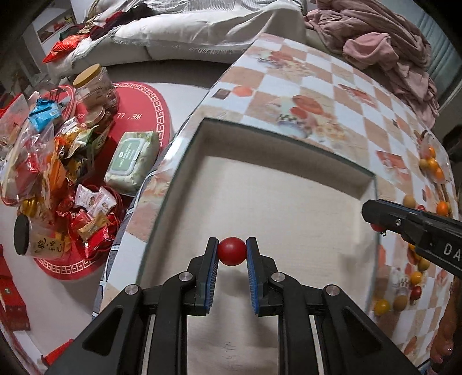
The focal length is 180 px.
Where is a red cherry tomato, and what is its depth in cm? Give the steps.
Location: (232, 254)
Edges: (232, 236), (232, 266)
Size in the image = 266 - 236 = 30 px
Actual size ≈ 2.0 cm
Distance = focal length × actual size / size in the image = 180 × 2.0 / 30 = 12.0 cm
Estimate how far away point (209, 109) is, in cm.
22.0
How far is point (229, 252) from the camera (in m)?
0.11
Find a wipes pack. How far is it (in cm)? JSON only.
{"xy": [131, 158], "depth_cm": 33.8}
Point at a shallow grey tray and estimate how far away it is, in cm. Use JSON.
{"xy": [277, 199], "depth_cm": 17.7}
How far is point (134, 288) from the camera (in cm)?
6.6
